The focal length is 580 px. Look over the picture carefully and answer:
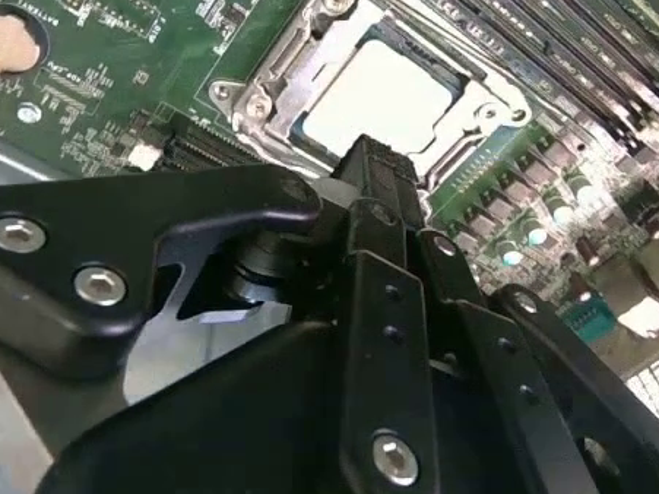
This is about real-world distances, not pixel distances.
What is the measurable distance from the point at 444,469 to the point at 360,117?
149 mm

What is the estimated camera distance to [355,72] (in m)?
0.194

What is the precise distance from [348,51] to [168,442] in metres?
0.155

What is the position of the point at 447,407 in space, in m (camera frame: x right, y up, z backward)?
(0.018, -0.024, -0.088)

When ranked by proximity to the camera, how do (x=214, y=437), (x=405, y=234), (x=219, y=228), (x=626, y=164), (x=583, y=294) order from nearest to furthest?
(x=214, y=437) → (x=219, y=228) → (x=405, y=234) → (x=626, y=164) → (x=583, y=294)

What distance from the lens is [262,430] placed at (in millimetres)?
71

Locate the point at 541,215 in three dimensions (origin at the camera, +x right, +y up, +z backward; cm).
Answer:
(9.1, 1.4, -24.6)

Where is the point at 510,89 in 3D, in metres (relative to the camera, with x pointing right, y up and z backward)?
(0.066, 0.057, -0.207)

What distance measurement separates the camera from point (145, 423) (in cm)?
6.5

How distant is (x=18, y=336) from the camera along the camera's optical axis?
7.1 centimetres

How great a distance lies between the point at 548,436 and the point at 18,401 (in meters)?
0.067

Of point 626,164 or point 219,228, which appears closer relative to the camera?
point 219,228

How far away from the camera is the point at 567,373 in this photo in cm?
10.6

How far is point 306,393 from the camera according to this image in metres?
0.079

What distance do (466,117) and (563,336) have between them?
0.115 m

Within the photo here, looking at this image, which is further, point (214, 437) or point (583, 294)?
point (583, 294)

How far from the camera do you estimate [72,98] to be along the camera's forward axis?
0.671 feet

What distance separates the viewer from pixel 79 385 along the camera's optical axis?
2.88 inches

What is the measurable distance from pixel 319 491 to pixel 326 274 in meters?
0.057

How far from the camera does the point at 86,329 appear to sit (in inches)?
2.71

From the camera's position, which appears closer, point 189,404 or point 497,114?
point 189,404

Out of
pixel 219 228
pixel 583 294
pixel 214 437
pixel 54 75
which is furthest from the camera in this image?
pixel 583 294

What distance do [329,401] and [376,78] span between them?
0.472ft
